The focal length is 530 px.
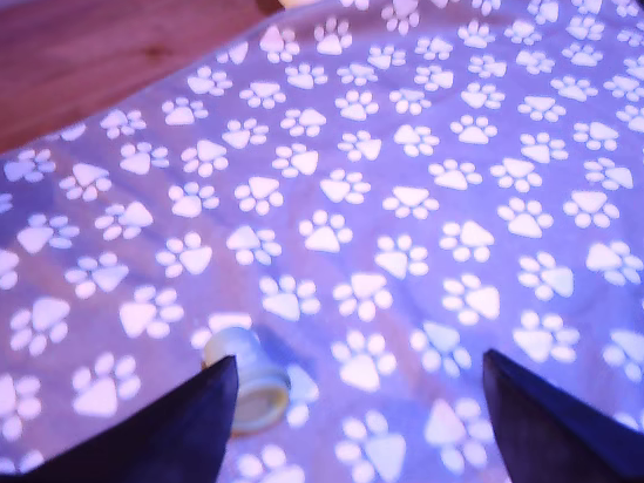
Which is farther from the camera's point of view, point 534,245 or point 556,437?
point 534,245

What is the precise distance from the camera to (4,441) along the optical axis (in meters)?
0.241

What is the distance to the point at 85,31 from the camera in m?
0.478

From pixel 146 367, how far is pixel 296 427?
0.081 metres

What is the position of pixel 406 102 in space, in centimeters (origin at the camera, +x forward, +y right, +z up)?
(40.5, 6.5, 10.6)

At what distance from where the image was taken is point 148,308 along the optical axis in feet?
0.941

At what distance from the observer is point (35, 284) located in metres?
0.298

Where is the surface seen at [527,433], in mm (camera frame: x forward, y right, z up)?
(99, 39, -36)

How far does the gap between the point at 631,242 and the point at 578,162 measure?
0.238 ft

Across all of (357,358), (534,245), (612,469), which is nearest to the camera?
(612,469)

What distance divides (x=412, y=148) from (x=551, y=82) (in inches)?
5.64

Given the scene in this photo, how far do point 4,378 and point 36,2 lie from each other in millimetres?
401

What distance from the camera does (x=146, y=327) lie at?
0.279 m

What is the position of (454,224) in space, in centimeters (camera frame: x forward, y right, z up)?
(32.4, 8.2, 1.0)

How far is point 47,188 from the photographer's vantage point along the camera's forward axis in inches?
13.63

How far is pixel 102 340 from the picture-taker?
27.4cm

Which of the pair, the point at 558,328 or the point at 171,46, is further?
the point at 171,46

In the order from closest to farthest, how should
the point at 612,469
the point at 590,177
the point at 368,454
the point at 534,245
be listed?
the point at 612,469 < the point at 368,454 < the point at 534,245 < the point at 590,177

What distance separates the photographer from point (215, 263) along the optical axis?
306 millimetres

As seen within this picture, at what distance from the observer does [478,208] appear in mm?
334

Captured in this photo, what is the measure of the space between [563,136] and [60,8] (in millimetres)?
456

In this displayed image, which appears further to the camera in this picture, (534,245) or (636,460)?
(534,245)

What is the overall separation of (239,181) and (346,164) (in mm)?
72
